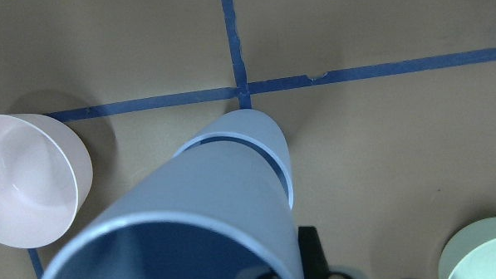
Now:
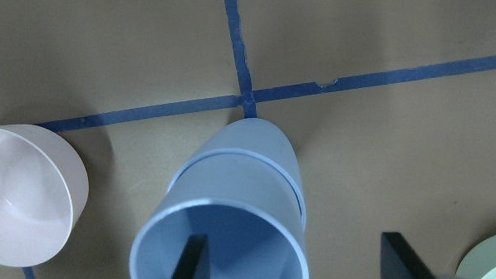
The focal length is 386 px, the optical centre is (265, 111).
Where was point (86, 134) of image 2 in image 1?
[91, 124]
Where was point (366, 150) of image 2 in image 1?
[354, 140]
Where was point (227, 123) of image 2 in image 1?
[223, 113]
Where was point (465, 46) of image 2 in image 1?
[446, 41]
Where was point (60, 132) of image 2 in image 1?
[66, 121]
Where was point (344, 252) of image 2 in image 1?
[333, 237]
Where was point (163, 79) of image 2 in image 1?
[163, 71]
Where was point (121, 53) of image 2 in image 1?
[124, 47]
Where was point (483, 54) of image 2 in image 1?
[462, 49]
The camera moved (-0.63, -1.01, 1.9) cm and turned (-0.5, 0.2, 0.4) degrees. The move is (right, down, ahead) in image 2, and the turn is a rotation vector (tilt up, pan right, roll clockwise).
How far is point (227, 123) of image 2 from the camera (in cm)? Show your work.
Match in image 1: (223, 113)
Lens distortion: small
Corrected for the turn = (223, 113) rotated by (0.5, -0.2, -0.4) degrees = (222, 110)
Shift in y = 110 - 123 = -13 px
Pixels from centre = 110 - 111 = -1 px
Depth = (focal length × move down - pixels from centre × move ahead) / shift = (386 × (-1.01) - (-1) × 1.9) / (-13) = (-389.86 - (-1.9)) / (-13) = -387.96 / (-13) = 29.8 cm
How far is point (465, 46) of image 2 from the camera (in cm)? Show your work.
Match in image 1: (446, 41)
Lens distortion: small
Corrected for the turn = (446, 41) rotated by (0.5, -0.2, -0.4) degrees = (444, 36)
Shift in x = 444 - 465 = -21 px
Pixels from centre = 444 - 265 = 179 px
Depth = (focal length × move right - pixels from centre × move ahead) / shift = (386 × (-0.63) - 179 × 1.9) / (-21) = (-243.18 - 340.1) / (-21) = -583.28 / (-21) = 27.8 cm
